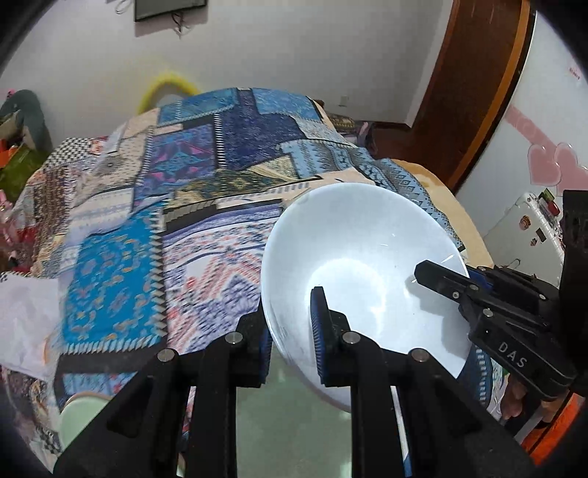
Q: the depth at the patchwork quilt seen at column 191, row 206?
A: 286 millimeters
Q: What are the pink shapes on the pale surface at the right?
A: Hearts
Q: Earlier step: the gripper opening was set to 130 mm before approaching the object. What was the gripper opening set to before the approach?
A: 130 mm
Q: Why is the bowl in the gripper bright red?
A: The bowl held by the gripper is actually white, not red.
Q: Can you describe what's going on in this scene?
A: A black gripper is holding a large, shiny white bowl in a bedroom-like room. Behind it, a bed is covered with a patchwork of patterned fabrics, many of them blue. There is a brown door at the back right and pink hearts on the pale surface at the right.
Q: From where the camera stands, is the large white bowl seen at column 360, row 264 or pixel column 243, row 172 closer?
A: the large white bowl seen at column 360, row 264
